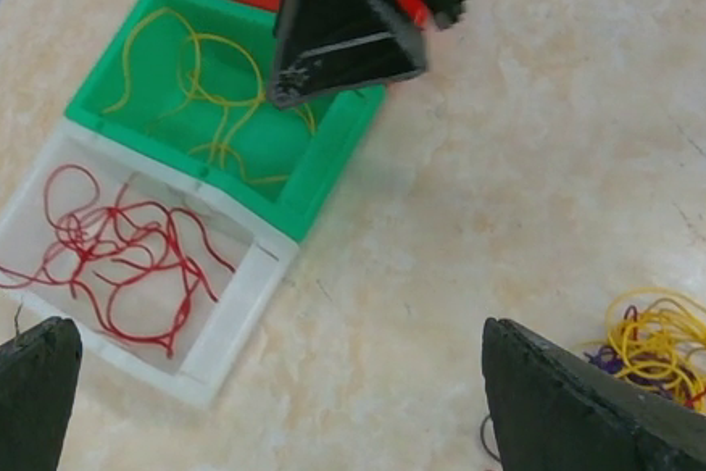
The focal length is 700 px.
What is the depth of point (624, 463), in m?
0.087
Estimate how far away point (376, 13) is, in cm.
26.8
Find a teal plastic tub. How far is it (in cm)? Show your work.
Pixel: (263, 152)
Opposite edges: (115, 36), (347, 160)
Size in pixels = √((347 - 115)² + (160 - 36)²) = 263 px
True size ≈ 18.4 cm
Distance = focal length · true size / size in pixels = 700 · 18.4 / 263 = 49.0 cm
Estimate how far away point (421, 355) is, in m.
0.428
